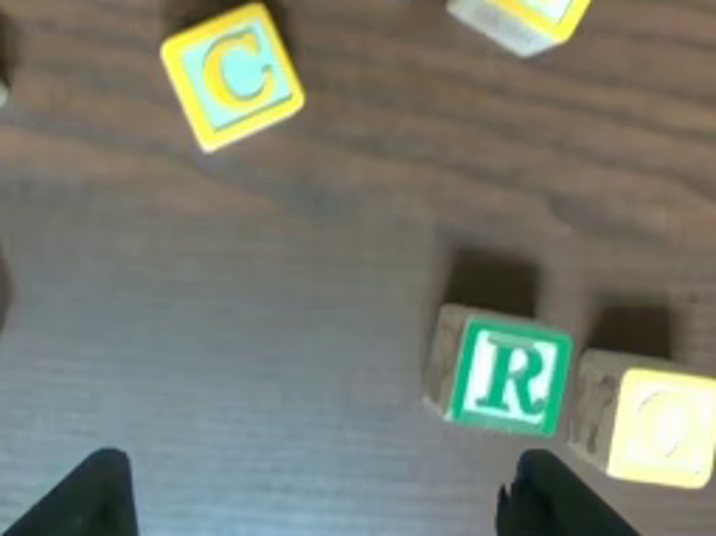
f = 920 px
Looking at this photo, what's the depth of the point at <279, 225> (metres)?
0.266 m
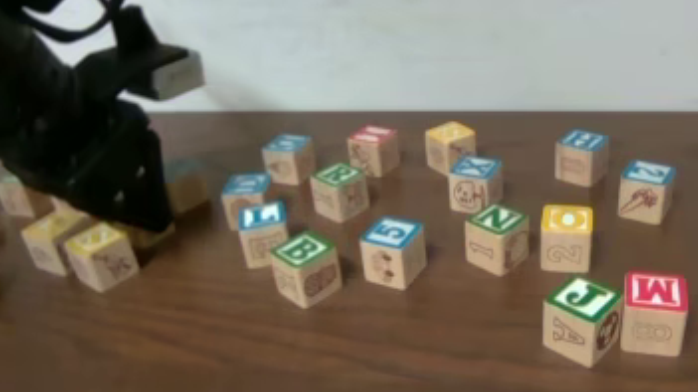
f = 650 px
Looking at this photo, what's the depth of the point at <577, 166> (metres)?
0.466 m
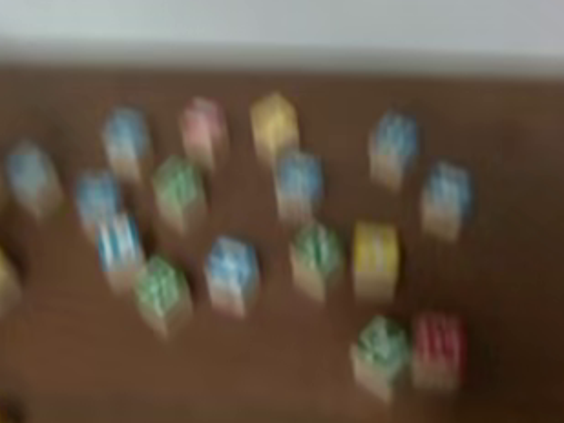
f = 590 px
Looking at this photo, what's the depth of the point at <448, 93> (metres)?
0.573 m
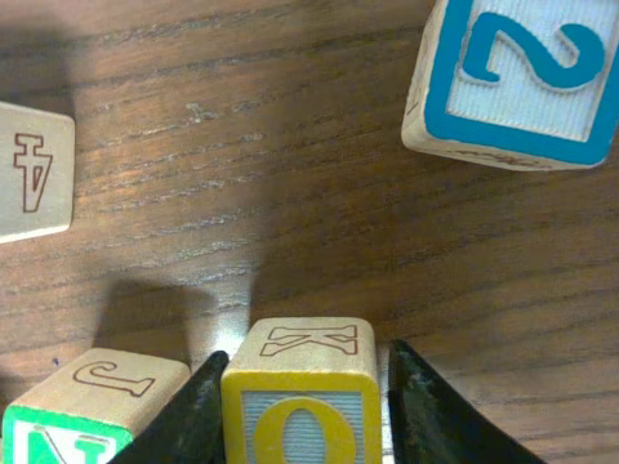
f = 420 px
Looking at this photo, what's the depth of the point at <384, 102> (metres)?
0.102 m
